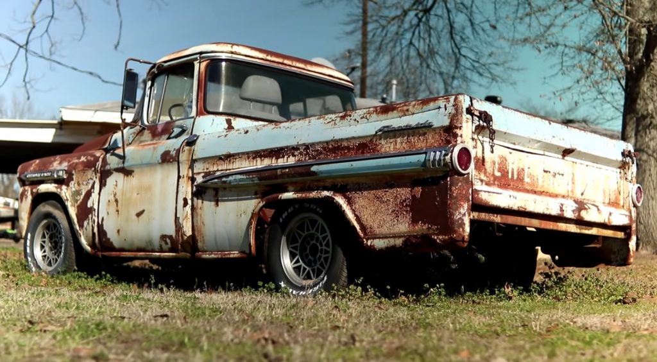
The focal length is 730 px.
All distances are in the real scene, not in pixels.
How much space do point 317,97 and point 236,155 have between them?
1.59 metres

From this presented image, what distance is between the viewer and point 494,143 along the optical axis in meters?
5.01

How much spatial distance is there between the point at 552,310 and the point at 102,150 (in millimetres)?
4855

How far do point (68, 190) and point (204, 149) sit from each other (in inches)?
92.2

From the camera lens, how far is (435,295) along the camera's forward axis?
5473 millimetres

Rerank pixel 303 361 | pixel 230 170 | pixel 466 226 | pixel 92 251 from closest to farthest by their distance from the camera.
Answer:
1. pixel 303 361
2. pixel 466 226
3. pixel 230 170
4. pixel 92 251

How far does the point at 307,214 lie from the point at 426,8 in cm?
1147

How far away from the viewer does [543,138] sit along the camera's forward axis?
5.39 meters

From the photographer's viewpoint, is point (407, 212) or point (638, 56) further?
point (638, 56)

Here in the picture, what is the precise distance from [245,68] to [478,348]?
412 centimetres

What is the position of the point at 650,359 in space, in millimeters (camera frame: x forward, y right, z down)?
(3379, 1499, 829)

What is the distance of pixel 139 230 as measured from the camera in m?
6.78

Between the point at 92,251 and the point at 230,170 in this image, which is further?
the point at 92,251

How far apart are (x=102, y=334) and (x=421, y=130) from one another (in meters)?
2.38

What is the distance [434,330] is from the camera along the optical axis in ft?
12.6

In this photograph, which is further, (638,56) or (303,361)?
(638,56)

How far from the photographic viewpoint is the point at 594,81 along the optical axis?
11.3m

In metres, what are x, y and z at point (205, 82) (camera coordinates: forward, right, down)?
(6.68, -1.13, -0.91)

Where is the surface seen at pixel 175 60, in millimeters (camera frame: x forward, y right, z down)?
(7043, -1486, -1174)

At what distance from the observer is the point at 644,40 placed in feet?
38.5

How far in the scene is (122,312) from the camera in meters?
4.45

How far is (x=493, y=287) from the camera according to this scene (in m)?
6.51

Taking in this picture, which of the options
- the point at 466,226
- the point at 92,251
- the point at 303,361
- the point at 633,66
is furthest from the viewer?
the point at 633,66
